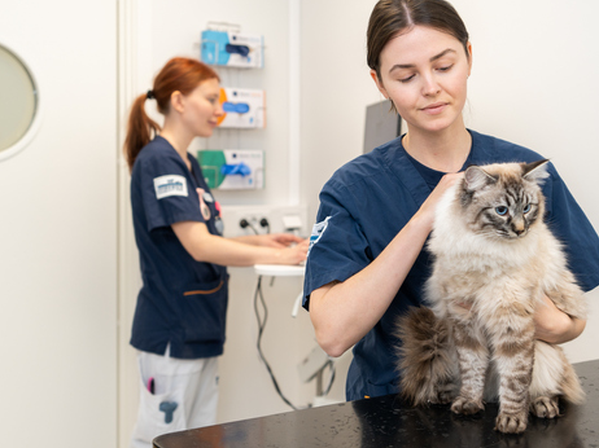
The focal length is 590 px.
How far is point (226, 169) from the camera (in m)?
3.057
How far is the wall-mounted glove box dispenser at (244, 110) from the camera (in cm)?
306.4
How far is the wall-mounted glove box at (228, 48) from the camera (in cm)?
298.8
